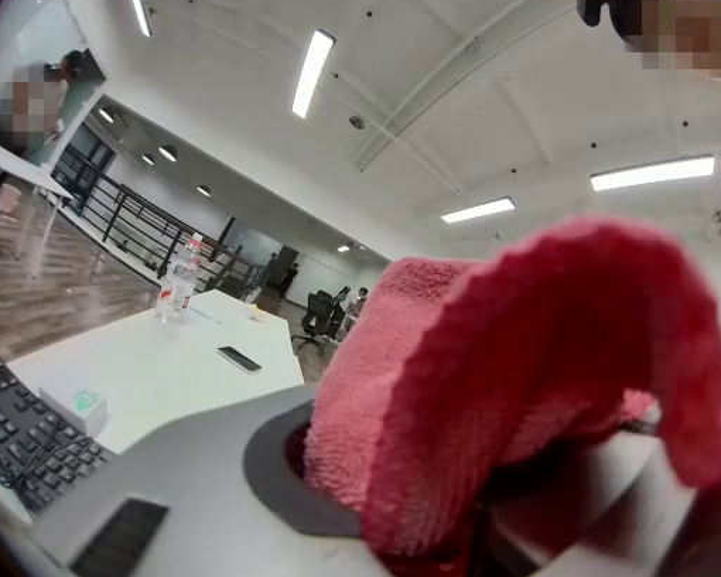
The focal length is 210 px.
### I'd like the distance from the camera to the point at [303, 108]. Use feet. A rough figure will do. Reply in plain English.
The distance between the lens and the point at [303, 108] is 6 feet.

### How far away from the viewer does the point at [226, 202] sit, in feet? A rough figure will do. Reply in plain English.
Relative to the camera, the point at [226, 202] sits at a depth of 20 feet.

### Which is further into the scene, the point at [450, 135] or the point at [279, 130]? Reply in plain English.
Between the point at [450, 135] and the point at [279, 130], the one lying at greater depth is the point at [279, 130].

### Looking at this photo, what's the depth of the point at [260, 160], in feet? A rough figure will do. Reply in plain English.
The depth at the point at [260, 160] is 10 feet.

### I need the actual distance from the point at [260, 160] to the point at [279, 130], not the on-screen one. Use feet. A rough figure will do. Reply in plain English.
As the crow flies, the point at [260, 160] to the point at [279, 130] is 2 feet.

